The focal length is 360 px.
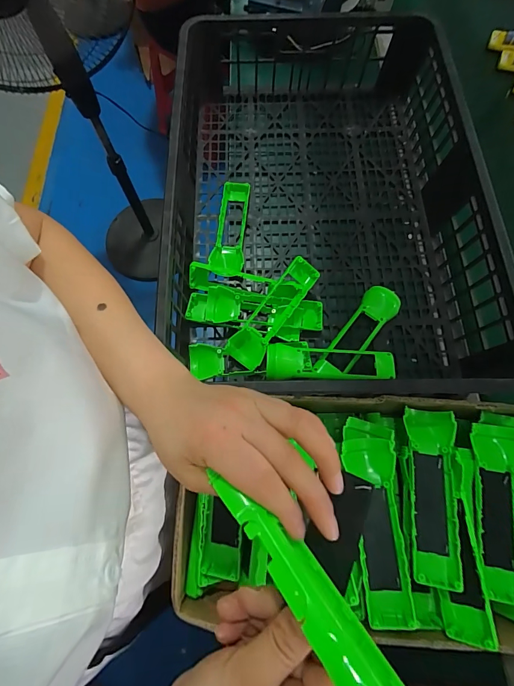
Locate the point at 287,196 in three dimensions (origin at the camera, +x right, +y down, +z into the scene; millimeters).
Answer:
(52, -257, 590)

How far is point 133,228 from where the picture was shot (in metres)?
1.31

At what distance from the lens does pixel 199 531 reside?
0.40 m

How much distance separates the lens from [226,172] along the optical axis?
597 mm

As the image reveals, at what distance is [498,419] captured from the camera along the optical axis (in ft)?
1.51

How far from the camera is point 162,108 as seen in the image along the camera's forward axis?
5.300 ft

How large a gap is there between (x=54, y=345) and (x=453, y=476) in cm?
40.3

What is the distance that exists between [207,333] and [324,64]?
0.54 meters

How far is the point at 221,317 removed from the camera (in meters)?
0.50

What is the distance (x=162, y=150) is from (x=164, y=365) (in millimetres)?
1457

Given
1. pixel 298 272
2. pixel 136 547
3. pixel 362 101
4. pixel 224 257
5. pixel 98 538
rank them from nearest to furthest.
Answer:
1. pixel 98 538
2. pixel 136 547
3. pixel 298 272
4. pixel 224 257
5. pixel 362 101

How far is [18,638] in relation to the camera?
0.17m

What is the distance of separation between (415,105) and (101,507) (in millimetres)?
740

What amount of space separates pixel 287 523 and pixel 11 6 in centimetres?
73.6

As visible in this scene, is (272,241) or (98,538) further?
(272,241)

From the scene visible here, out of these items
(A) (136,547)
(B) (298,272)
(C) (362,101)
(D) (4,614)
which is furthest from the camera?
(C) (362,101)

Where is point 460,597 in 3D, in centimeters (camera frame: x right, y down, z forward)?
(20.1, 24.6, 40.3)

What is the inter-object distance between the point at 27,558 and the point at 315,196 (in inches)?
23.11

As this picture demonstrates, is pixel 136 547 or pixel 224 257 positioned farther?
pixel 224 257

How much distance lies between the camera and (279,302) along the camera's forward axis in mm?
512

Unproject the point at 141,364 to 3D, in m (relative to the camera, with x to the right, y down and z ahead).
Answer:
(-0.087, 0.013, 0.270)

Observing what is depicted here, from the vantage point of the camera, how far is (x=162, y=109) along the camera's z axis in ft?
5.35

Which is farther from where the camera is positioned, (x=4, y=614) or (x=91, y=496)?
(x=91, y=496)
